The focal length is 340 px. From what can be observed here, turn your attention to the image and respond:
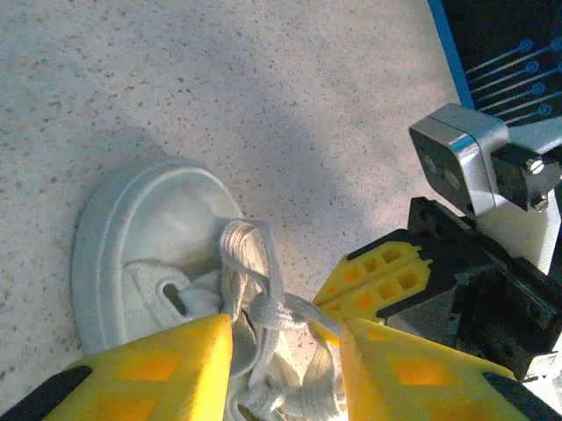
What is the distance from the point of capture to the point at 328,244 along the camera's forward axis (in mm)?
310

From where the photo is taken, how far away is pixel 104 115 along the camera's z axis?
0.206 meters

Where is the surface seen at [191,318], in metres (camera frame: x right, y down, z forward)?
(-0.042, 0.052, 0.161)

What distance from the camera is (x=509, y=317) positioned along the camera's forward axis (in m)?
0.156

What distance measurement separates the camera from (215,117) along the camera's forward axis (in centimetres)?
25.6

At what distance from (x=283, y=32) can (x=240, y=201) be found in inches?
6.98

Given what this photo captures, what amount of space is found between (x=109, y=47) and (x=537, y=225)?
255mm

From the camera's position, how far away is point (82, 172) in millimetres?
193

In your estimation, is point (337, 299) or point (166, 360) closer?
point (166, 360)

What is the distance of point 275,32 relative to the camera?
0.314 metres

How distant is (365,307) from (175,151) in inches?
6.18

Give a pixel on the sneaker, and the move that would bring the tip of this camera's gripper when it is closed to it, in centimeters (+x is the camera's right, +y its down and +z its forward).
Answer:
(149, 228), offset (-6.4, -2.5, 7.0)

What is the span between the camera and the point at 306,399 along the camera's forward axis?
0.520ft

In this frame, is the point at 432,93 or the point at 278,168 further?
the point at 432,93

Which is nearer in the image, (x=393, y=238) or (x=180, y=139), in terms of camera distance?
(x=393, y=238)

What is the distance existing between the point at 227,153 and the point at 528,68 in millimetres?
578

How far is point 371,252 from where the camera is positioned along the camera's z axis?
0.188m

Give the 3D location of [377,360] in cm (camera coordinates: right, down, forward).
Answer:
(1.9, 3.0, 6.6)
